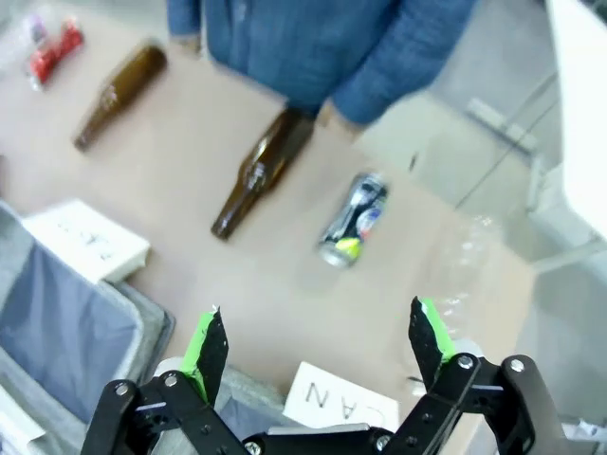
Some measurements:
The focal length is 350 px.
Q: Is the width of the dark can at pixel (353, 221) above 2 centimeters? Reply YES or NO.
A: YES
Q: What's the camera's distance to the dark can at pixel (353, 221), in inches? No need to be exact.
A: 16 inches
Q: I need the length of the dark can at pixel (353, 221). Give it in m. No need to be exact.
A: 0.13 meters
